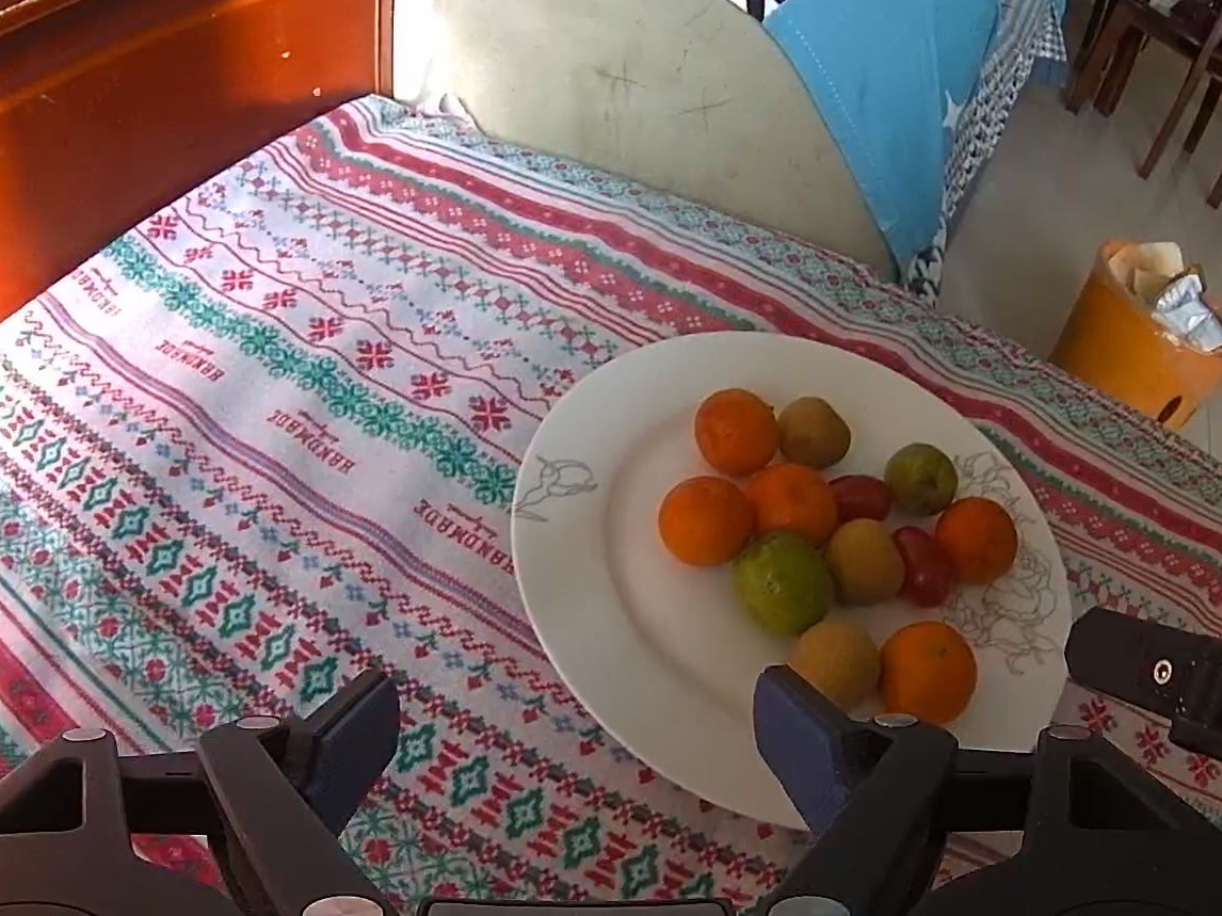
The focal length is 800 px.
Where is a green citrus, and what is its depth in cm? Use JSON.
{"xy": [782, 582], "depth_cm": 22.6}
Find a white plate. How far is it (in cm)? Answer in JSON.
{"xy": [599, 609], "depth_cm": 23.5}
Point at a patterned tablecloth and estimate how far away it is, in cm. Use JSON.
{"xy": [204, 418], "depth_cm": 27.0}
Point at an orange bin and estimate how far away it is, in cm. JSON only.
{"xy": [1142, 354], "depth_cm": 60.5}
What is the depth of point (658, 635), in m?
0.24
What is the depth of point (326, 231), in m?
0.35
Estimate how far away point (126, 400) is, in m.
0.27
